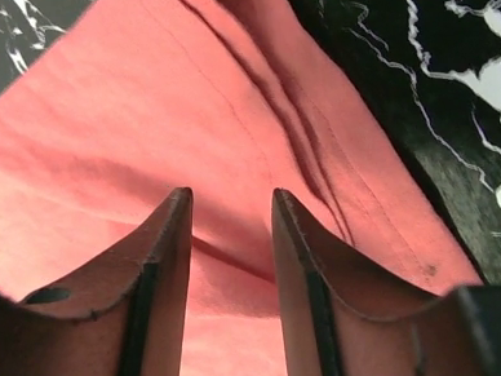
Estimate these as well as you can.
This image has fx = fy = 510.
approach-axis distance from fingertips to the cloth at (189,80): 4 cm
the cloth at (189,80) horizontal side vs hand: Left
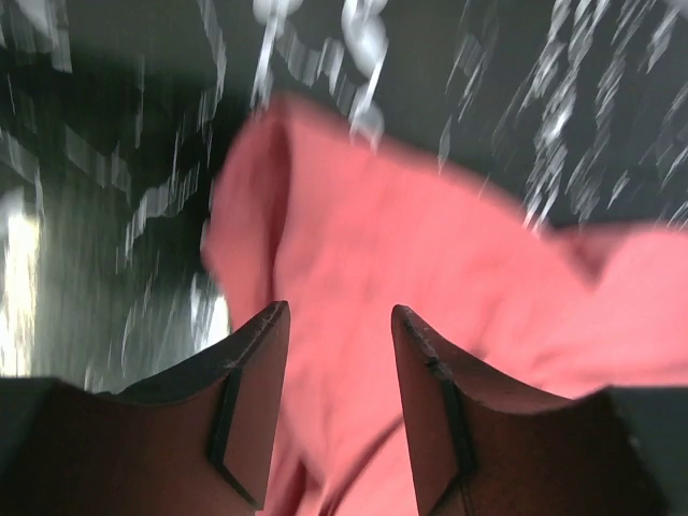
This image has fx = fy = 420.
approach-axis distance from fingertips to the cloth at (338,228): 6 cm
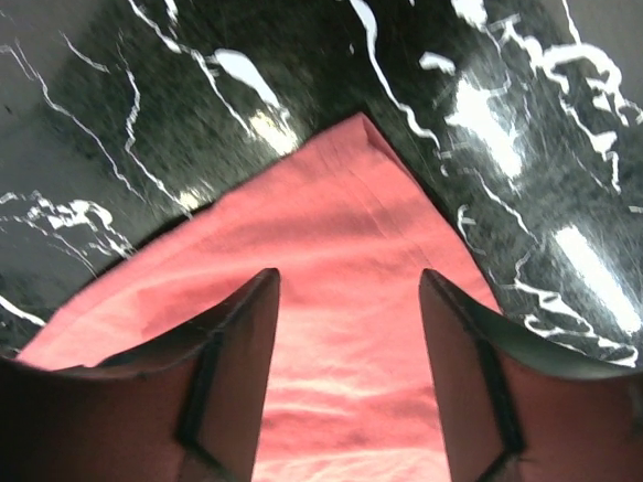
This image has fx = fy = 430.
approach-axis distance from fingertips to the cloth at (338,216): 4 cm
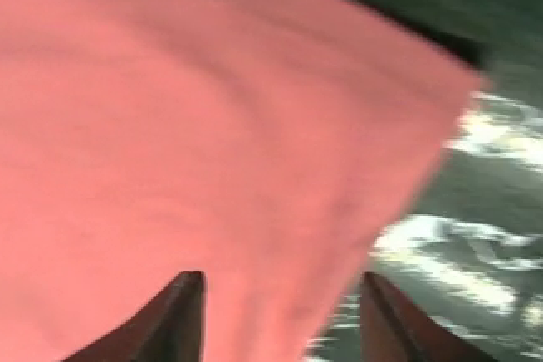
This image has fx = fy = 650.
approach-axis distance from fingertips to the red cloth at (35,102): 11 cm
